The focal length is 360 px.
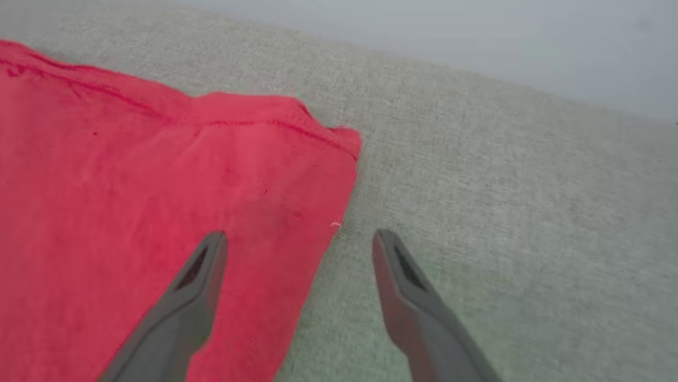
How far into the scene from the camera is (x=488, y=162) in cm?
19.4

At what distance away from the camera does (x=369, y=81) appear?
0.21m

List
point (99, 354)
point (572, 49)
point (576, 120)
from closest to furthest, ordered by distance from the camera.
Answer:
point (99, 354)
point (576, 120)
point (572, 49)

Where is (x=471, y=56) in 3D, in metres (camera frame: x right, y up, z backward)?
(0.126, 0.130, -0.355)

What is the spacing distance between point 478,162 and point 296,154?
0.10 m

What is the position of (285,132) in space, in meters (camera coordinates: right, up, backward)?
(-0.025, 0.027, -0.164)

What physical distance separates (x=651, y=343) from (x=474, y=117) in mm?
128

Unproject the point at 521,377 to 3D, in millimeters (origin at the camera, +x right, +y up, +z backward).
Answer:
(73, -75, -155)

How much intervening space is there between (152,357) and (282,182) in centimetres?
10.0

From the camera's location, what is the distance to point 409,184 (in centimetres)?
18.3

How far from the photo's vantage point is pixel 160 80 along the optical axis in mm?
192

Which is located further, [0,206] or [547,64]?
[547,64]

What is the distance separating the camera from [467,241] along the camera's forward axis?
0.17m

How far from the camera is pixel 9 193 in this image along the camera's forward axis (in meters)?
0.14

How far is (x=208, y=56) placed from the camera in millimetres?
203

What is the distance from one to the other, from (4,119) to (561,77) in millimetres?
431

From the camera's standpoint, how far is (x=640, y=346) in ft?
0.55

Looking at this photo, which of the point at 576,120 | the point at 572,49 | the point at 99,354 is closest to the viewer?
the point at 99,354

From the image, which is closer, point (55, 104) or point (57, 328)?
point (57, 328)

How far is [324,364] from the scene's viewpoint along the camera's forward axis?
147mm

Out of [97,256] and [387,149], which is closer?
[97,256]

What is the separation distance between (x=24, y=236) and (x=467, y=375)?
17.1 cm

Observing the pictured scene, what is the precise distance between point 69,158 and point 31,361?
88 mm
